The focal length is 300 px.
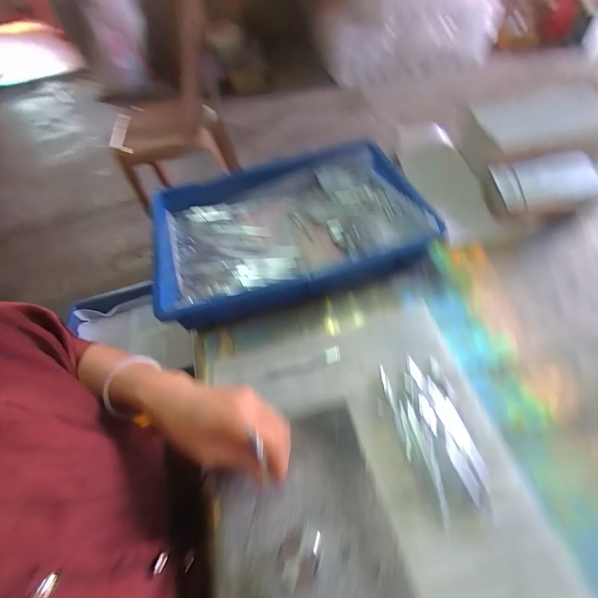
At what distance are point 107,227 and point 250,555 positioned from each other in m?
1.728

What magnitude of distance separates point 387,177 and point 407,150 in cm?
18.6

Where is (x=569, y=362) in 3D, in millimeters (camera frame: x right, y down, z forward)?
(352, 82, 391)

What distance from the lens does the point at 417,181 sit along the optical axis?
0.688 m

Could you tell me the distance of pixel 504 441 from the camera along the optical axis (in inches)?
13.57

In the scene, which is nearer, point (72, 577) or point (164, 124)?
point (72, 577)

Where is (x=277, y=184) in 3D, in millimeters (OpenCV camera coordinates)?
(-41, -226, 590)

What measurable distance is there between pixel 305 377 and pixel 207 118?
120.9 cm

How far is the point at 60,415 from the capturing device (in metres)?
0.243

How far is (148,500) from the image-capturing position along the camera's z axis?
260 millimetres

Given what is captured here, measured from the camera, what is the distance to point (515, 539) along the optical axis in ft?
0.958

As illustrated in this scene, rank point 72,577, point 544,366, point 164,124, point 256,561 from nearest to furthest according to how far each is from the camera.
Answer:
point 72,577 → point 256,561 → point 544,366 → point 164,124

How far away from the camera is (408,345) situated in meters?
0.405

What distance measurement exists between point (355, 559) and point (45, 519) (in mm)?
238

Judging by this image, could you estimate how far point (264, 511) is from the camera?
28.9cm

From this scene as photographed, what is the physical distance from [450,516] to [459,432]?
0.085 metres

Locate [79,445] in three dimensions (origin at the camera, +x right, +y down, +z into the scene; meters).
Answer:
(-0.172, 0.115, 0.236)

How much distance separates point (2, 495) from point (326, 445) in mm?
250

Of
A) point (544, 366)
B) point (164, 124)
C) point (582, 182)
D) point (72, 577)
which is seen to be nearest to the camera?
point (72, 577)

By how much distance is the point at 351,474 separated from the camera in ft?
0.977

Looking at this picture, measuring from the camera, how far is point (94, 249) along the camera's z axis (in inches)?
60.49

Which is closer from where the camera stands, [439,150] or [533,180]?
[533,180]

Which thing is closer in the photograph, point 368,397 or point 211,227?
point 368,397
